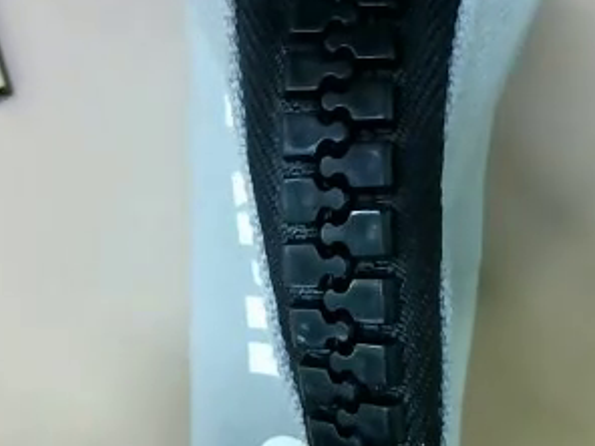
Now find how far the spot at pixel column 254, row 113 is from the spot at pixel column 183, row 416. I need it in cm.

12.7

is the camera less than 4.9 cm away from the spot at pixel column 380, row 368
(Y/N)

N

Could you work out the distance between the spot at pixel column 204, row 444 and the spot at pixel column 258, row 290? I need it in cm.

4.7

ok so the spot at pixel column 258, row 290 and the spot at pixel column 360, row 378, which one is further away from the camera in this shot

spot at pixel column 258, row 290

